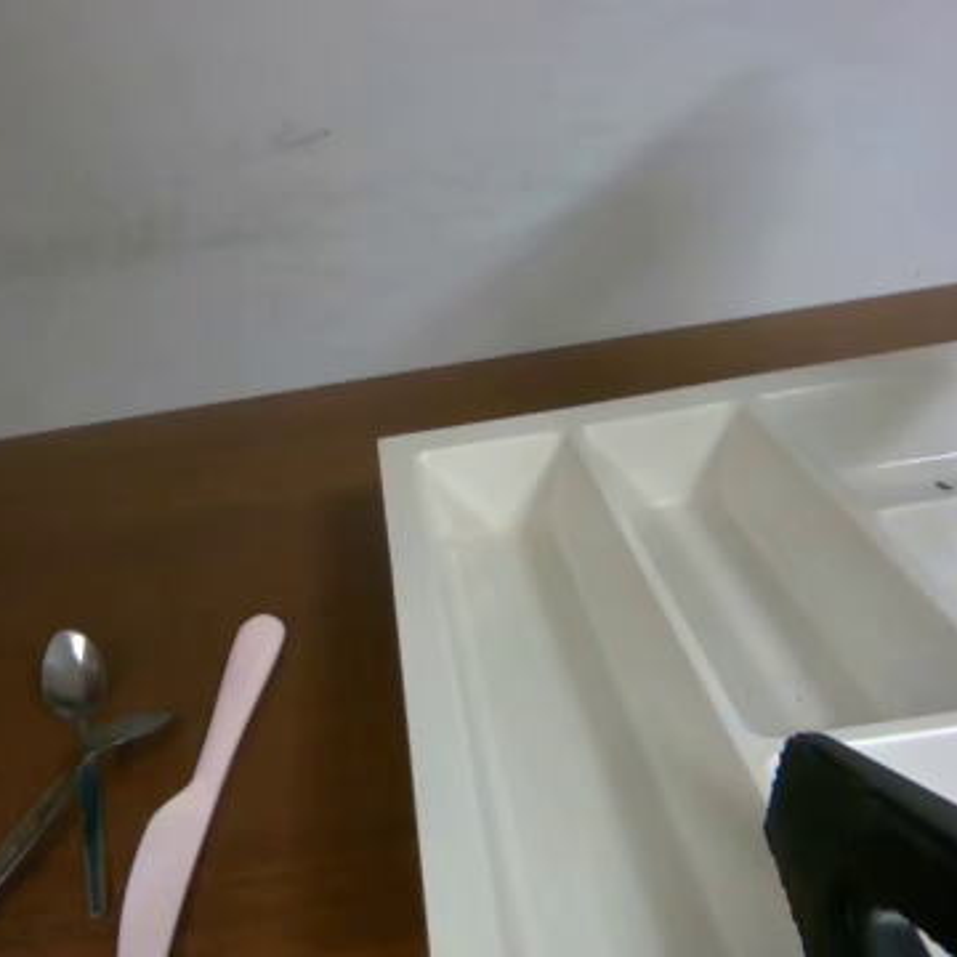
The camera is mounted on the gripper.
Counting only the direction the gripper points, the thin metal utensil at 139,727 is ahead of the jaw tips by 7.9 inches.
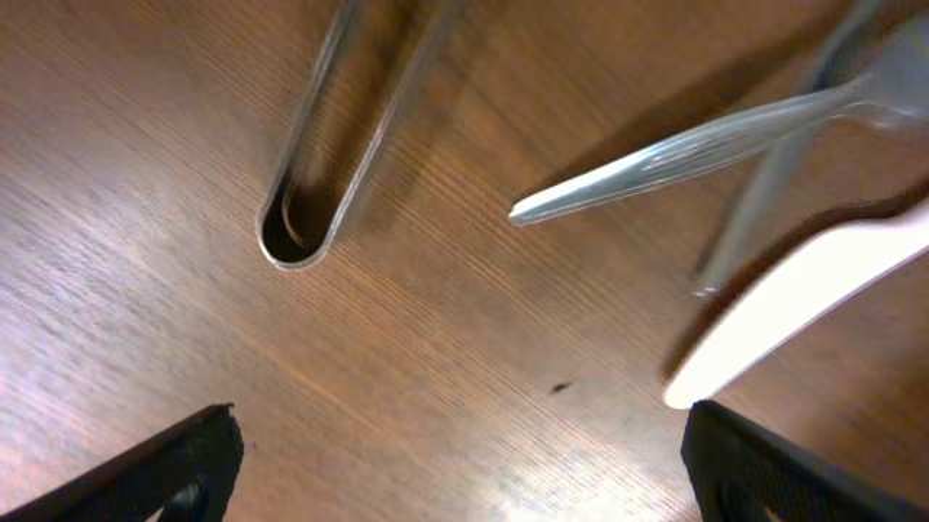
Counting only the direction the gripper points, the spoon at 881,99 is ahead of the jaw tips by 2.5 inches.
